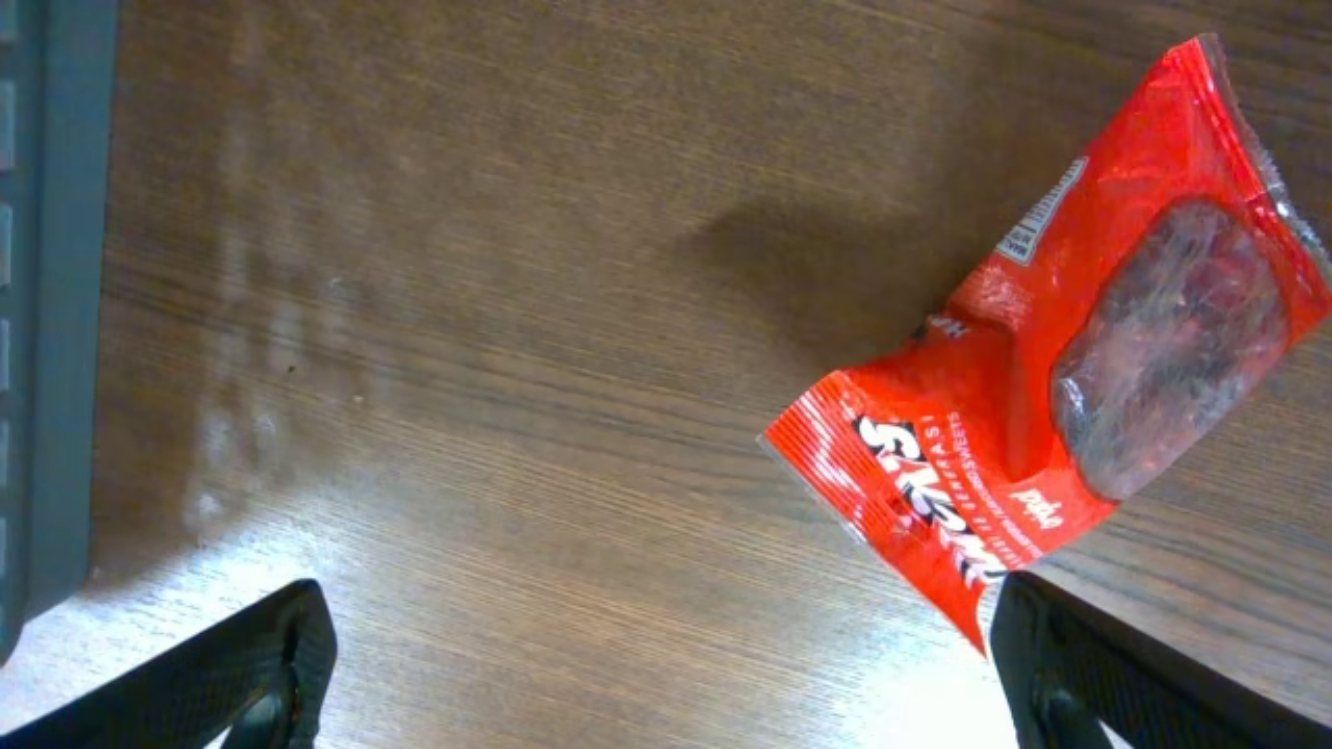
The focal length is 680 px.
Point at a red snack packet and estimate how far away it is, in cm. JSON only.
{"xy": [979, 444], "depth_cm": 18.1}
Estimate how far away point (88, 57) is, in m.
0.23
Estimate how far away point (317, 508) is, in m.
0.27
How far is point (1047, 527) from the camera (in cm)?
18.7
